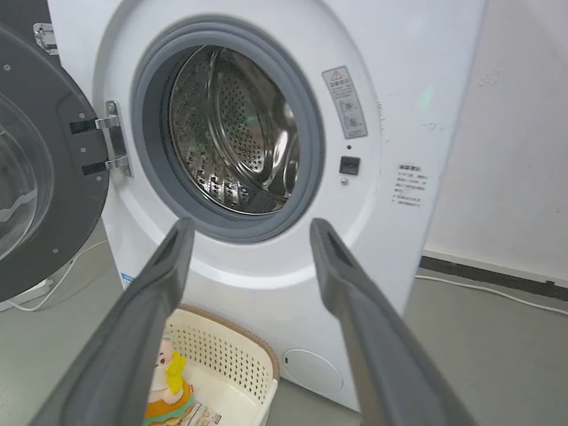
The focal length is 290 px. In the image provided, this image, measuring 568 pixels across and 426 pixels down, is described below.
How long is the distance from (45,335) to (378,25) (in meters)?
0.93

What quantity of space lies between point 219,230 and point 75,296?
24.34 inches

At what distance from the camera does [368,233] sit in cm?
37.3

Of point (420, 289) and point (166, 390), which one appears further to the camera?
point (420, 289)

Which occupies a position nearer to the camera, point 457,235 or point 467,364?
point 467,364

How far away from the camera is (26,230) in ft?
1.21

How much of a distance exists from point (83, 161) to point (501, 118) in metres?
0.89

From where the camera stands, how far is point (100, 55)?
1.369ft

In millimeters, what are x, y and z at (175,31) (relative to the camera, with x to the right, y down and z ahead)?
(-146, -247, 369)

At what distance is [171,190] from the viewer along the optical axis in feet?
1.70

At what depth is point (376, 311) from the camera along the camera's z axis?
0.248ft

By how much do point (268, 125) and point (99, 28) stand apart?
1.405 feet

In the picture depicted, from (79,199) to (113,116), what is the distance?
0.16 metres

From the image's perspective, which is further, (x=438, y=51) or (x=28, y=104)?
(x=28, y=104)

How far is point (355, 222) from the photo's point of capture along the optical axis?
0.39 meters

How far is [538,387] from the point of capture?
626mm

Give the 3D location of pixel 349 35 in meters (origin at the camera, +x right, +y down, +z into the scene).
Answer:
(0.064, -0.177, 0.294)

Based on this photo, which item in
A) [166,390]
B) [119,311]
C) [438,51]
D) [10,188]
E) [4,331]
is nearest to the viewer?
[119,311]

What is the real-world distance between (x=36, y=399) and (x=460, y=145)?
1.11 m

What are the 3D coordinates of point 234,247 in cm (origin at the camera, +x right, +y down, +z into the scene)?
(-8.7, 6.0, 49.9)

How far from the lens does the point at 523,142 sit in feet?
2.36

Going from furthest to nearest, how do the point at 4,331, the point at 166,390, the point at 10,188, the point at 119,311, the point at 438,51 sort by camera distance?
1. the point at 4,331
2. the point at 166,390
3. the point at 10,188
4. the point at 438,51
5. the point at 119,311

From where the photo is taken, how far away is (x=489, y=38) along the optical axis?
0.66m
